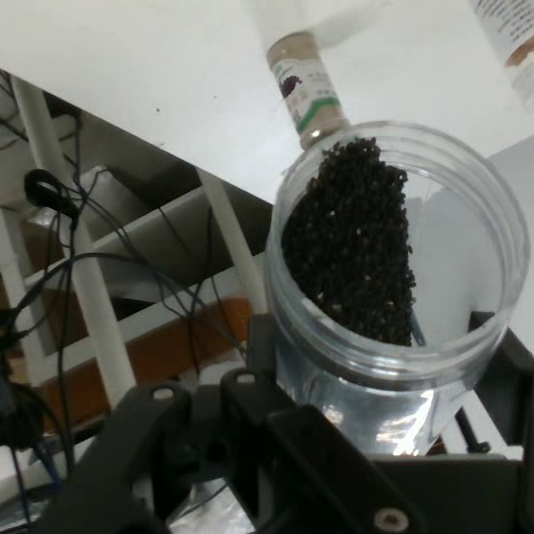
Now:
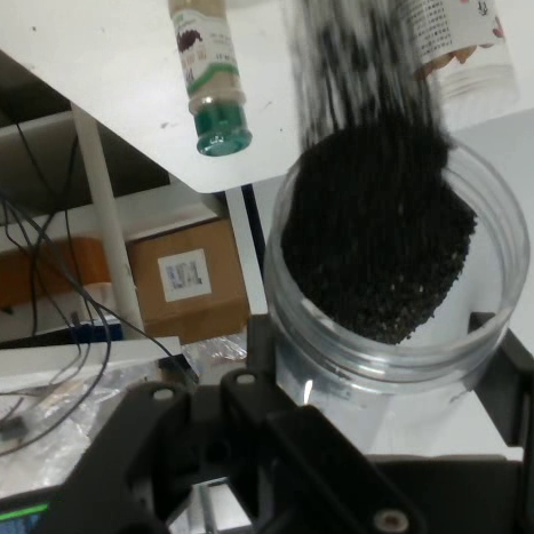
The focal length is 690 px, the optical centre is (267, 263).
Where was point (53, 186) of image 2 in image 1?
[197, 258]
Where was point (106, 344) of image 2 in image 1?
hidden
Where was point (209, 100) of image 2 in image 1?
[317, 133]
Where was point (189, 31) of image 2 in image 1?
[289, 77]
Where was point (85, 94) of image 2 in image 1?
[208, 158]
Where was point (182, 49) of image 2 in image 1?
[286, 95]
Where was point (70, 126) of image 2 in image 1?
[203, 200]
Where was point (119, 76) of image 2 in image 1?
[235, 134]
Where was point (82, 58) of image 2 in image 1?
[202, 126]
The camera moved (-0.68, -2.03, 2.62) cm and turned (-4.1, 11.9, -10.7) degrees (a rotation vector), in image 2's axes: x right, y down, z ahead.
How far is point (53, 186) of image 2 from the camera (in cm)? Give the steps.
Match in image 1: (197, 258)
Lens distortion: small
With the camera's turn undone = (197, 258) rotated by (4.1, -11.9, 10.7) degrees = (54, 180)
Parallax in y = 180 - 186 = -6 px, too small to triangulate
Estimated depth ≈ 170.2 cm
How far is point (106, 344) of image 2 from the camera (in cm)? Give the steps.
Match in image 1: hidden, so can't triangulate
Estimated depth ≈ 100.0 cm
